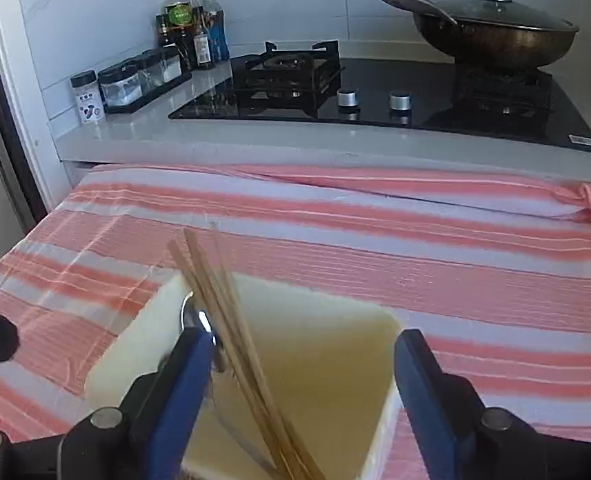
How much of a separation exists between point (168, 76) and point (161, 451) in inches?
39.68

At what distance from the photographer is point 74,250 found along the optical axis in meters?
0.534

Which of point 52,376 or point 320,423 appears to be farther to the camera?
point 52,376

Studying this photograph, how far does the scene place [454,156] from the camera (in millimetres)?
530

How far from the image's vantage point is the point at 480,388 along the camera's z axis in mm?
314

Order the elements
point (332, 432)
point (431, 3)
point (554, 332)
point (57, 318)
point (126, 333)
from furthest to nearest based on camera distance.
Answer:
point (431, 3), point (57, 318), point (554, 332), point (332, 432), point (126, 333)

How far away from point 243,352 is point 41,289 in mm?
357

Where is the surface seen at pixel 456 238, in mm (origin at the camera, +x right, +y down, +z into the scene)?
(189, -1, 474)

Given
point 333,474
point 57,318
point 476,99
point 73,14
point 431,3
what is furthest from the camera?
point 73,14

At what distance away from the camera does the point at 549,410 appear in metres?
0.282

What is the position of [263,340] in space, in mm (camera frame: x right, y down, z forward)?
(-22, 68, 283)

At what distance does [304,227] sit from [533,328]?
0.289 meters

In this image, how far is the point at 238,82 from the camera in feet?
2.685

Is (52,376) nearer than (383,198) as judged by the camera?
Yes

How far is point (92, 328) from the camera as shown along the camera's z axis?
1.346 ft

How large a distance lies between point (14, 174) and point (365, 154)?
2.392 ft

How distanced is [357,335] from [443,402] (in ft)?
0.550

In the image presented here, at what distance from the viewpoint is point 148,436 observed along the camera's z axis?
7.6 centimetres

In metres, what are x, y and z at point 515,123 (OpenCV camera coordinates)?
(0.354, -0.184, 0.598)

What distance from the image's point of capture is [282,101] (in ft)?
2.470

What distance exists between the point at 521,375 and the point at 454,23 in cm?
51.0

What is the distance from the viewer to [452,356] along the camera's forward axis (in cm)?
34.6
